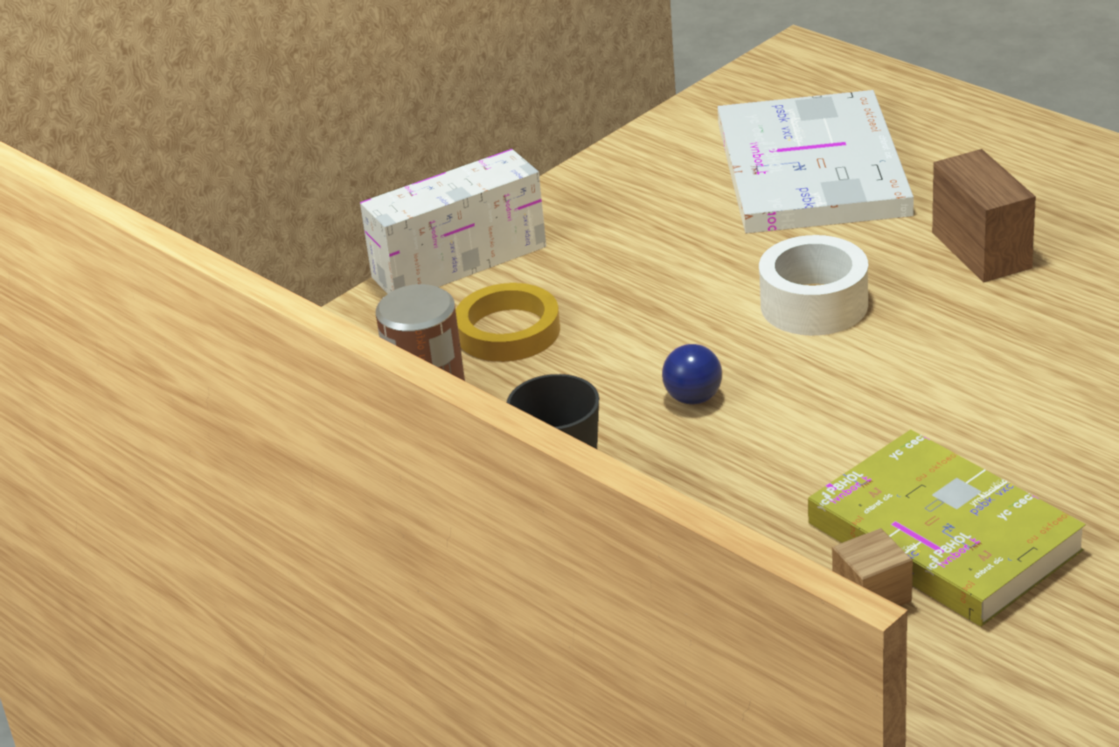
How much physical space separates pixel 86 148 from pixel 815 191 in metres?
0.75

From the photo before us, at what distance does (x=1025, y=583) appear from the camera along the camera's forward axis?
1.81 m

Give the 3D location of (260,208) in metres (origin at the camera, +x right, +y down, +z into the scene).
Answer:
(-0.329, -0.182, 2.430)

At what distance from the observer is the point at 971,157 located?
7.271 ft

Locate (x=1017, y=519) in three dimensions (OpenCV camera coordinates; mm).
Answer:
(383, 122, 1844)

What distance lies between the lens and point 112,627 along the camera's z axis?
72.29 inches

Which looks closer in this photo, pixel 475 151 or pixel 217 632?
pixel 217 632

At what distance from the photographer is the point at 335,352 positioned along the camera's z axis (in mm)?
1353

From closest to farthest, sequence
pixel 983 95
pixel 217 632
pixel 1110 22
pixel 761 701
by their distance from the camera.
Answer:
pixel 761 701, pixel 217 632, pixel 983 95, pixel 1110 22

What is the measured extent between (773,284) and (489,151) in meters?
0.65

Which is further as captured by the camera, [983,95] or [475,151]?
[475,151]

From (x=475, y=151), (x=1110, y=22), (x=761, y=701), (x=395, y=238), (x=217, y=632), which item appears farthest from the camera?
(x=1110, y=22)

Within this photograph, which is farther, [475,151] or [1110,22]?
[1110,22]

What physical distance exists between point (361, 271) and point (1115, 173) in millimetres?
863

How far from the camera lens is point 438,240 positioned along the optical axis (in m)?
2.23

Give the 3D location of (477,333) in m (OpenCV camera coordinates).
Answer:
(-0.080, -0.039, 2.142)

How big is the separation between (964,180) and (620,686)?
3.361ft

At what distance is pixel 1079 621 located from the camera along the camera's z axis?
177.8 centimetres

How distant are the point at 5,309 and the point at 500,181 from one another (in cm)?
68.5

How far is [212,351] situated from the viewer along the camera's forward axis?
1.47 m

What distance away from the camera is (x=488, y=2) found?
2575 millimetres

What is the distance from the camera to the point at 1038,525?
1.83m

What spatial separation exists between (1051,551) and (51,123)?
41.60 inches
